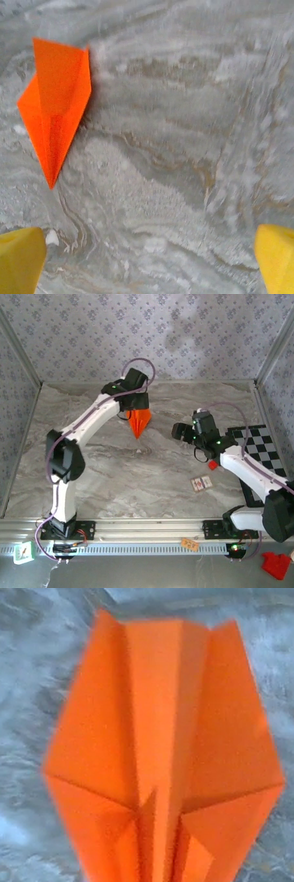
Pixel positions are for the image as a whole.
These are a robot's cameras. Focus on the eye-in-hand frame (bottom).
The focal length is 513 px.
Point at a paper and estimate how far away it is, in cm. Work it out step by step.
Location: (163, 782)
Endpoints: (67, 832), (279, 766)
Size in the image = √((279 - 67)² + (832 - 766)²) = 222 px
Physical size ≈ 11.2 cm
Distance = focal length × physical size / size in the image = 513 × 11.2 / 222 = 25.9 cm
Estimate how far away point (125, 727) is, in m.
0.27
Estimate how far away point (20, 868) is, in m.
0.26
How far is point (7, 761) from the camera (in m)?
0.27
